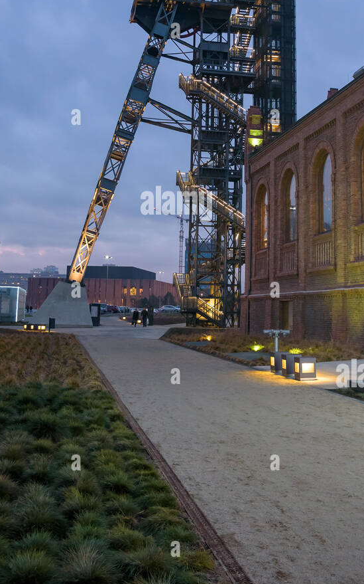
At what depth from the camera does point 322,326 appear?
23.1 meters

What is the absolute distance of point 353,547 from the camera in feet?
14.4

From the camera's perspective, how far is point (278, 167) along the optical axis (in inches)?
1124

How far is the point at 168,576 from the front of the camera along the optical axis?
373 centimetres

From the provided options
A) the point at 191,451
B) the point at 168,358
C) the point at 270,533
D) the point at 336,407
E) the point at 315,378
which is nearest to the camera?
the point at 270,533

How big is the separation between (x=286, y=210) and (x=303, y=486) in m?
23.9

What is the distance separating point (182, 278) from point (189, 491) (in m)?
42.4

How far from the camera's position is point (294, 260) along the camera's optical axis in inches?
1042

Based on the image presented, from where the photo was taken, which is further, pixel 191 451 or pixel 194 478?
pixel 191 451

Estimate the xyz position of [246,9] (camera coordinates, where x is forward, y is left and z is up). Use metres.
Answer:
(48.60, -5.68, 24.75)

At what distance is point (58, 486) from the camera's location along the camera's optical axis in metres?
5.47

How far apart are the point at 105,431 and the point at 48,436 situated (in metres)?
0.73

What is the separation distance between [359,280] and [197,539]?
16.8 meters

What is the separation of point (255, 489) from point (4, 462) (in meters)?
2.49

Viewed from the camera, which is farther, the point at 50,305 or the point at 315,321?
the point at 50,305

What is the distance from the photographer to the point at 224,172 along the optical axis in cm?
4322

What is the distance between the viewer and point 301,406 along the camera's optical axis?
33.6 feet

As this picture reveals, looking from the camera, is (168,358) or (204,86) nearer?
(168,358)

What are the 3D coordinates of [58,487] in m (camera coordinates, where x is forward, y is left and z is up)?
(5.41, 1.12, -1.76)

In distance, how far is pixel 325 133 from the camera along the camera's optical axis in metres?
23.2

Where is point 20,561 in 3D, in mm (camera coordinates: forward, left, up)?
(3725, 999, -1646)

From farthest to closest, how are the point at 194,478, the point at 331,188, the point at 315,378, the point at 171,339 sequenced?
the point at 171,339 > the point at 331,188 > the point at 315,378 > the point at 194,478

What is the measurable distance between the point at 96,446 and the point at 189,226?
119 feet
